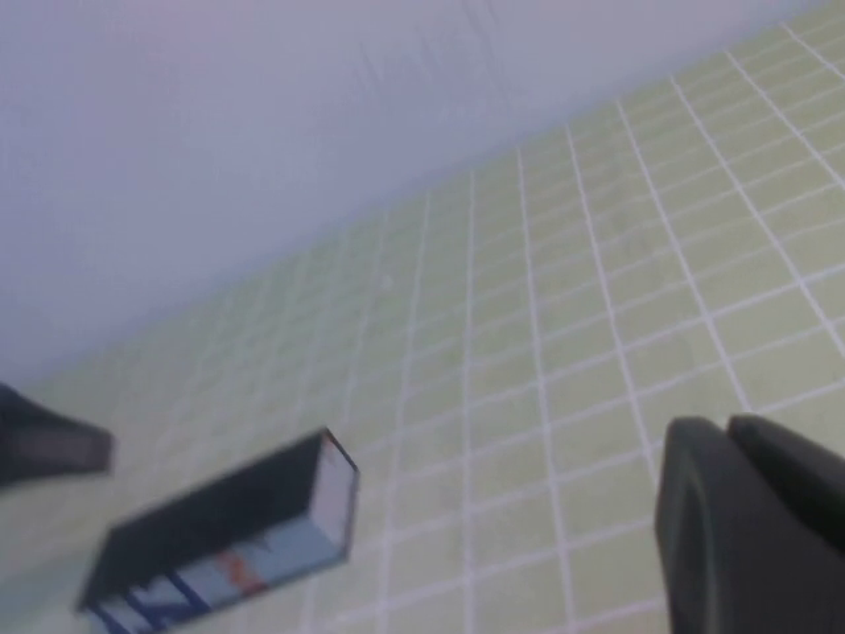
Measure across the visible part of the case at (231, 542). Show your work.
Actual size ≈ 17.2 cm
Endpoints: (84, 612), (358, 483)
Size in pixels = √((358 - 84)² + (612 - 483)²) = 303 px
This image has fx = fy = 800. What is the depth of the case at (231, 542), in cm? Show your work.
Distance from the camera = focal length · actual size / size in pixels = 800 · 17.2 / 303 = 45.4 cm
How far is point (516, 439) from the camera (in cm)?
42.8
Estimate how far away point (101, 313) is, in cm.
89.1
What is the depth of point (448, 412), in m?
0.473
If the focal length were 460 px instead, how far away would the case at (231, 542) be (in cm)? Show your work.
Distance from the camera = focal length · actual size / size in pixels = 460 · 17.2 / 303 = 26.1 cm
